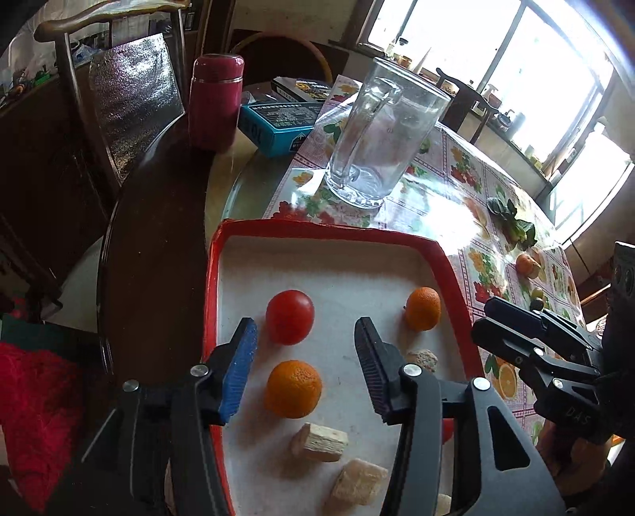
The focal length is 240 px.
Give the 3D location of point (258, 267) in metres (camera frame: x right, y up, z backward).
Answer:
(-0.034, -0.006, -0.177)

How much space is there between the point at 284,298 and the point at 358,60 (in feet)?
5.313

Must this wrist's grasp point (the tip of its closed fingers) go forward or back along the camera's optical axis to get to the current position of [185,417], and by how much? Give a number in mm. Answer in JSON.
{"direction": "back", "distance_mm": 77}

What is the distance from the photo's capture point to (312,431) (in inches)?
4.35

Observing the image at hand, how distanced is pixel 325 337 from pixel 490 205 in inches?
17.13

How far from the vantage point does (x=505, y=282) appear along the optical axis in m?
0.276

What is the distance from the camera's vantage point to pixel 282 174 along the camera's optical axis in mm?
259

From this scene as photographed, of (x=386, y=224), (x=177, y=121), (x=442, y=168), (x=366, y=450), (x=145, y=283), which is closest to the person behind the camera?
(x=366, y=450)

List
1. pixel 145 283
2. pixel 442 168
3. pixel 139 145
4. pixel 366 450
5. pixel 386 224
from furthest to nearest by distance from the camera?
1. pixel 139 145
2. pixel 442 168
3. pixel 386 224
4. pixel 145 283
5. pixel 366 450

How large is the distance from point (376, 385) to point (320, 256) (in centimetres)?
12.7

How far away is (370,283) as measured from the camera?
20.0cm

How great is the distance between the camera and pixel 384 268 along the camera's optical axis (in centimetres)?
21.1

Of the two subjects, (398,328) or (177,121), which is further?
(177,121)

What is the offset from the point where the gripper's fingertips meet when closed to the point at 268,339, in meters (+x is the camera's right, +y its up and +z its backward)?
(-0.024, -0.018, -0.024)

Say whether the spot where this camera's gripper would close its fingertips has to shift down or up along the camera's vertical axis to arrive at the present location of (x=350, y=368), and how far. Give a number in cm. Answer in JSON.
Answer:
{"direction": "down", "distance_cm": 4.2}

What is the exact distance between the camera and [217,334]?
14.2 centimetres

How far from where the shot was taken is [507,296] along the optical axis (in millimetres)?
260

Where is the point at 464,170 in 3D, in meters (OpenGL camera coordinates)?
(0.313, 0.176, -0.380)

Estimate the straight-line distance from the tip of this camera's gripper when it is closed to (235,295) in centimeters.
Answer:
5.9

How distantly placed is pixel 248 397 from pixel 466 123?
1740 mm

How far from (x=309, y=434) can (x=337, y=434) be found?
0.060 feet

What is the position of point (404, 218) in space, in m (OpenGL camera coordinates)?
(0.119, 0.049, -0.273)

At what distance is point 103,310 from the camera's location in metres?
0.158

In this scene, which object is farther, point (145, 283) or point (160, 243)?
point (160, 243)

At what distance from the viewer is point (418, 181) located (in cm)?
32.8

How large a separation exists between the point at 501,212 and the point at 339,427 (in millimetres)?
489

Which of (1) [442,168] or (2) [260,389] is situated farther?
(1) [442,168]
